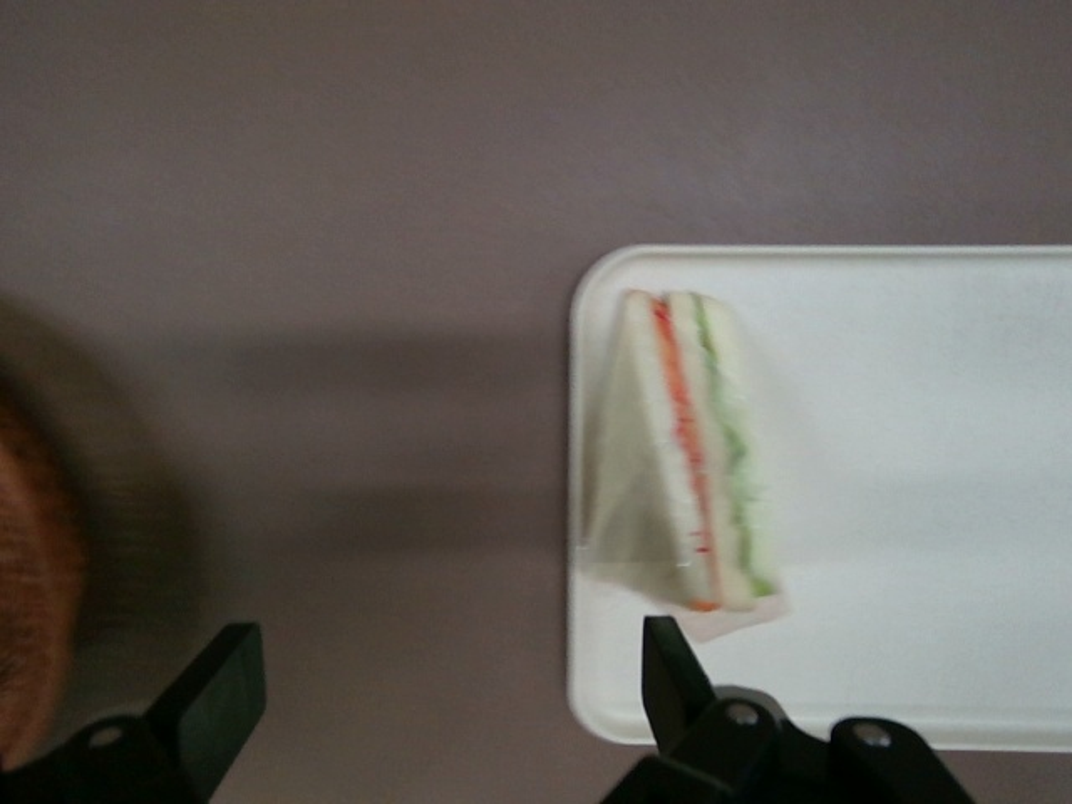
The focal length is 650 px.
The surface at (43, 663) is 5.3cm above the table.
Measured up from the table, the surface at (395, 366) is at 0.0cm.
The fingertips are 17.6cm off the table.
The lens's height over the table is 32.4cm.
